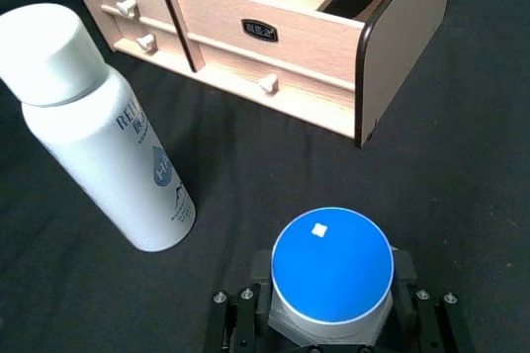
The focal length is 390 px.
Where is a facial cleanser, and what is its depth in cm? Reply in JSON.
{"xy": [109, 142], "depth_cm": 17.2}
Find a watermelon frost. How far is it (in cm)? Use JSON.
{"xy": [331, 266], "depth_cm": 14.3}
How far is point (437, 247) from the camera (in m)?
0.230
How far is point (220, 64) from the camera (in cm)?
33.7
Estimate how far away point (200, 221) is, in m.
0.253
